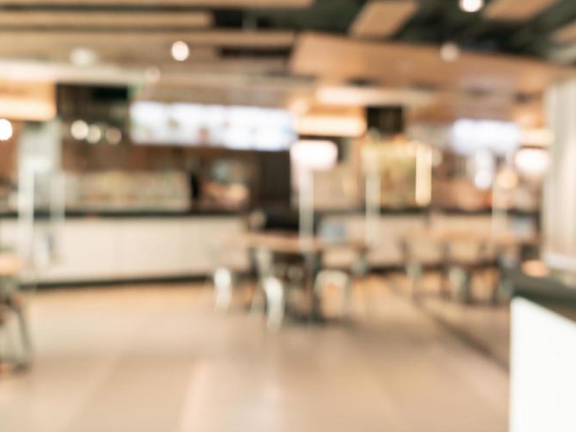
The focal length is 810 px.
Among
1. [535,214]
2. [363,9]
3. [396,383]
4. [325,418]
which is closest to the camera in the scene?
[325,418]

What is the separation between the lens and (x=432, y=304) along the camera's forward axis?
1074 cm

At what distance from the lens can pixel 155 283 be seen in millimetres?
12460

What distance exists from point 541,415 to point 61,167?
10.3 metres

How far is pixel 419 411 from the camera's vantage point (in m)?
5.62

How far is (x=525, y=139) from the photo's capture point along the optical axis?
1758cm

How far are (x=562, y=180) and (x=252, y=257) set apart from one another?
473 cm

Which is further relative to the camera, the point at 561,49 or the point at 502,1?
the point at 561,49

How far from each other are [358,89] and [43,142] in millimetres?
5235

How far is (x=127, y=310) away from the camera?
387 inches

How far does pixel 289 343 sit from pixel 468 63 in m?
4.64

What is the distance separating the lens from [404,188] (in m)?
16.1

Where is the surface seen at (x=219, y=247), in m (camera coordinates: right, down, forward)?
(-0.97, 0.45, 11.46)

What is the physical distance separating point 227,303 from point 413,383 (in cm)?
436

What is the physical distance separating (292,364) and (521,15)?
405 centimetres

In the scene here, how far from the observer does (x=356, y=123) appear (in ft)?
50.3

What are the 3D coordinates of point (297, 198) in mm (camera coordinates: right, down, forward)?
(172, -325, 14835)

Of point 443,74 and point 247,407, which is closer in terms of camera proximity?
point 247,407

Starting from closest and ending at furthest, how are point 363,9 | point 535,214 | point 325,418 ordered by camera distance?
1. point 325,418
2. point 363,9
3. point 535,214

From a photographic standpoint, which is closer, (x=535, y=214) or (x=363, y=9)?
(x=363, y=9)

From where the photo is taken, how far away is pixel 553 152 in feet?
39.2

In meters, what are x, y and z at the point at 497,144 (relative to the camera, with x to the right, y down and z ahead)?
(4.42, -1.52, 17.40)

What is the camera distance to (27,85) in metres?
12.5
